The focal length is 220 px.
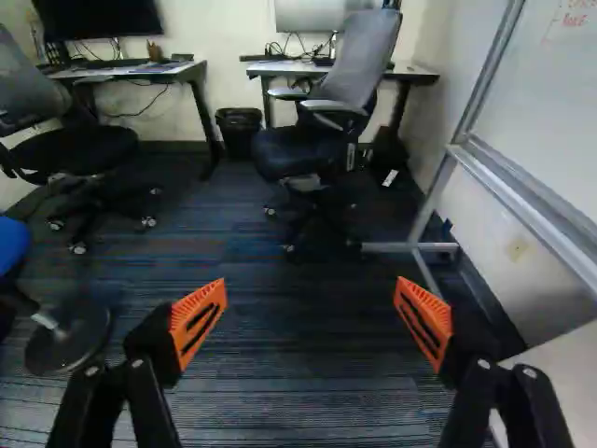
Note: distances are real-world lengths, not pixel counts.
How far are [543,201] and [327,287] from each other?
847 millimetres

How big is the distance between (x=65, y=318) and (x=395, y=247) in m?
1.538

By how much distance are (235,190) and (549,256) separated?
178.3 cm

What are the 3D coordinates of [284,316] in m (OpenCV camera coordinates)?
(-0.101, 0.384, 1.017)

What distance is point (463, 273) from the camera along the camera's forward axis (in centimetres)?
119.8

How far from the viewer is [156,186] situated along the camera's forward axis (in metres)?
1.708

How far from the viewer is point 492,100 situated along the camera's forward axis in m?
0.715

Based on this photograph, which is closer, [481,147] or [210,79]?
[481,147]

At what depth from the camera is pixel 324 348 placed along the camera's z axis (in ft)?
3.024

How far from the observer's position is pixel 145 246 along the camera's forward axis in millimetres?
1301

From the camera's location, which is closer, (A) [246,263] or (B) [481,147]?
(B) [481,147]

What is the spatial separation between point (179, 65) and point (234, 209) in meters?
1.076

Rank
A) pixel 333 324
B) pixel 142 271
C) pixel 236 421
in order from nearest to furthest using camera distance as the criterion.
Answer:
1. pixel 236 421
2. pixel 333 324
3. pixel 142 271

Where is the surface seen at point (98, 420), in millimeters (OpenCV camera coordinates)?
(-89, 80, 90)

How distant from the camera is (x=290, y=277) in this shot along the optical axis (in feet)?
3.848

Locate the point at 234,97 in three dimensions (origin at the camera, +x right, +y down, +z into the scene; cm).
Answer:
(-63.1, -118.6, 192.7)

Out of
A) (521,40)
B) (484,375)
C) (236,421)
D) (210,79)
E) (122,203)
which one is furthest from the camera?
(210,79)

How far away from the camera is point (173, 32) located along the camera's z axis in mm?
1601

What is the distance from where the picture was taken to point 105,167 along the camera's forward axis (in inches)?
43.72

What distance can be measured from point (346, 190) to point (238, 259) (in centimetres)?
101.2

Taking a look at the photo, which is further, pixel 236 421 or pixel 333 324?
pixel 333 324

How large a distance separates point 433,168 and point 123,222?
6.949 feet

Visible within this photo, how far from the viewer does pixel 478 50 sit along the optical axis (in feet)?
3.644
